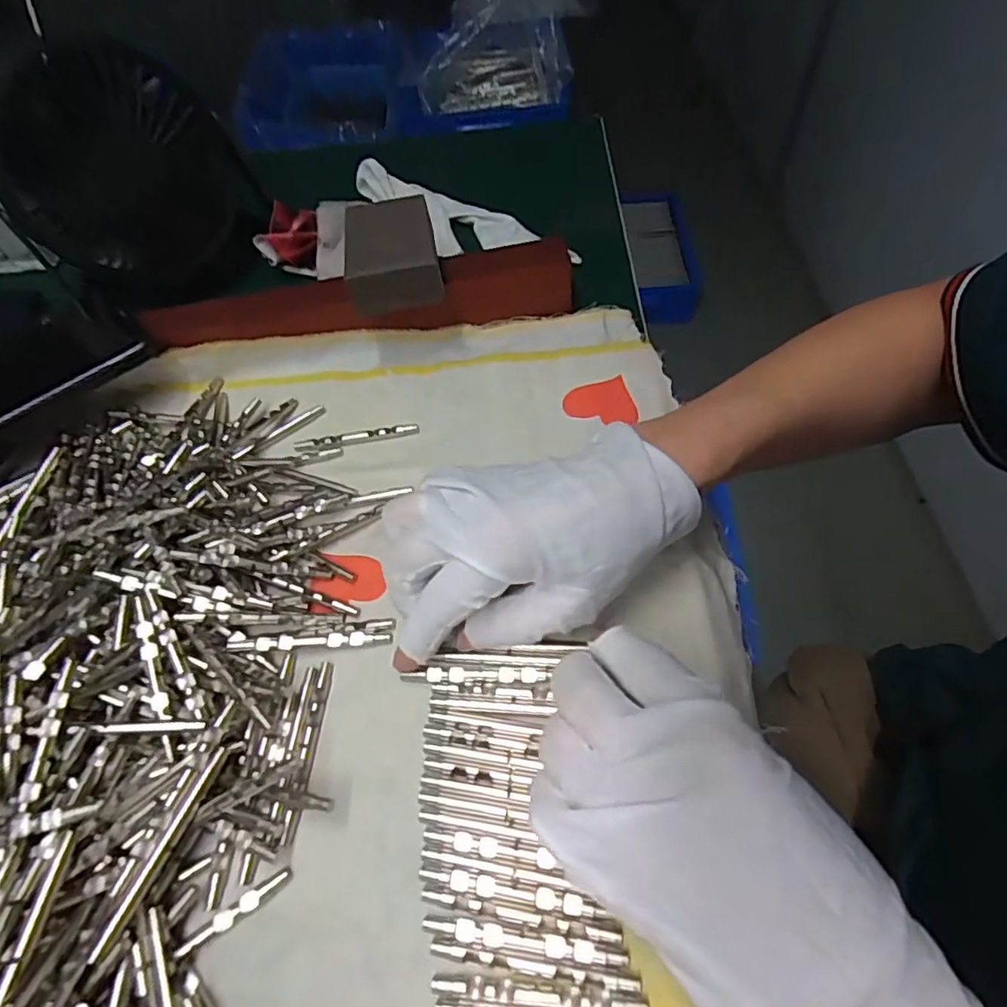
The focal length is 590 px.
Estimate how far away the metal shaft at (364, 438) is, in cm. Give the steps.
Edge pixels: (294, 448), (419, 428)
Physical span ≈ 7.0 cm
Span in the image = √((419 − 294)² + (448 − 428)²) = 127 px
Depth = focal length × physical span / span in the image = 590 × 7.0 / 127 = 32.5 cm
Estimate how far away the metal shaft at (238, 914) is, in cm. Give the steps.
Edge pixels: (173, 956), (292, 871)
Physical span ≈ 5.2 cm
Span in the image = √((292 − 173)² + (956 − 871)²) = 146 px
Depth = focal length × physical span / span in the image = 590 × 5.2 / 146 = 21.0 cm
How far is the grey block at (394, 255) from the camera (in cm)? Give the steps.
Edge pixels: (378, 202), (400, 310)
Physical span ≈ 6.2 cm
Span in the image = √((400 − 378)² + (310 − 202)²) = 110 px
Depth = focal length × physical span / span in the image = 590 × 6.2 / 110 = 33.3 cm
